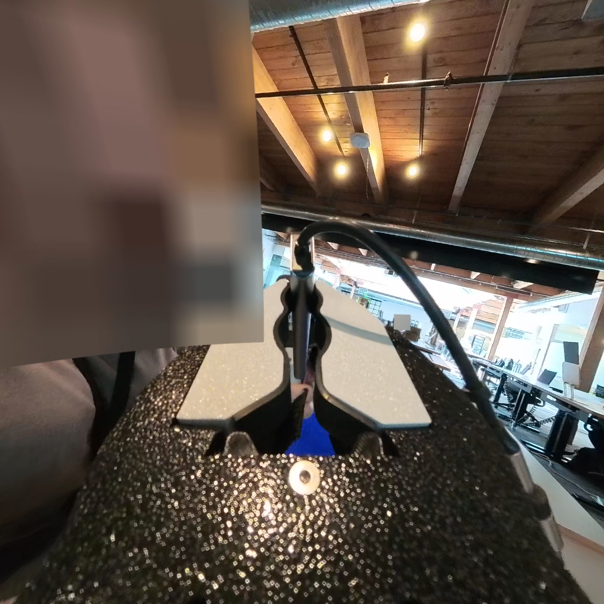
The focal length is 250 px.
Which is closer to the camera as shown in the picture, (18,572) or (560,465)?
(18,572)

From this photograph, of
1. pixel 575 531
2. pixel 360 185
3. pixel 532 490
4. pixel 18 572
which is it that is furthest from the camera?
pixel 360 185

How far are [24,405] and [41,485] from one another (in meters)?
0.079

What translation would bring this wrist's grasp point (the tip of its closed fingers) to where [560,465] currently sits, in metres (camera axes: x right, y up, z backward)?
(2.963, -1.882, -2.766)

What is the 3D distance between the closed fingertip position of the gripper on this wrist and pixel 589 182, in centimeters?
430.4

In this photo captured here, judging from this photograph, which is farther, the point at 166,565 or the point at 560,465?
the point at 560,465

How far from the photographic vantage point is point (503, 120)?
2.758 metres

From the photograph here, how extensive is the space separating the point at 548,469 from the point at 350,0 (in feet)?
14.327

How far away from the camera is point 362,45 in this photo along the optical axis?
7.974ft

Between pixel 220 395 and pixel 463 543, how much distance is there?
5.8 centimetres

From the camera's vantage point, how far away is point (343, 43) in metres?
2.150

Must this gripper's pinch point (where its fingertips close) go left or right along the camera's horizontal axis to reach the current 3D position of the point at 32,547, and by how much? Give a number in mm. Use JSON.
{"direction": "left", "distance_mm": 252}

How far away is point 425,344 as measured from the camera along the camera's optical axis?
15.909ft

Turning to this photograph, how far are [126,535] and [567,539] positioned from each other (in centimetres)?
80.8

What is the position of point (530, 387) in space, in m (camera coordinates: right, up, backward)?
(3.030, -1.127, -3.355)

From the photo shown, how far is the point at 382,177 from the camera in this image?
4.303 meters

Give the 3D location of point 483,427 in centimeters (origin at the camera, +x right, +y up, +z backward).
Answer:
(4.5, -3.1, -6.3)

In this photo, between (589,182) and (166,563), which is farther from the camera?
(589,182)

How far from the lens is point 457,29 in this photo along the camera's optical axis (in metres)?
2.096

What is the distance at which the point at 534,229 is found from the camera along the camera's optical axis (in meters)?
4.198

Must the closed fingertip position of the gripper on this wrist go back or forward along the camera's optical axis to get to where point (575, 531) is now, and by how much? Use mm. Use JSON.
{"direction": "forward", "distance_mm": 353}

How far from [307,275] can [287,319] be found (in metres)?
0.021

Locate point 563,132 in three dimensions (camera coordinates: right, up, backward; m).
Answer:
(2.759, 1.792, -2.676)

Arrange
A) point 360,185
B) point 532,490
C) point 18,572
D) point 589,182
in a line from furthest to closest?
point 360,185
point 589,182
point 18,572
point 532,490

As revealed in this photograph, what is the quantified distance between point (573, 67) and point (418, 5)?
137.4 cm

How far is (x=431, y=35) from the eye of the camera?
2201 millimetres

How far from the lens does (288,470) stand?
51 millimetres
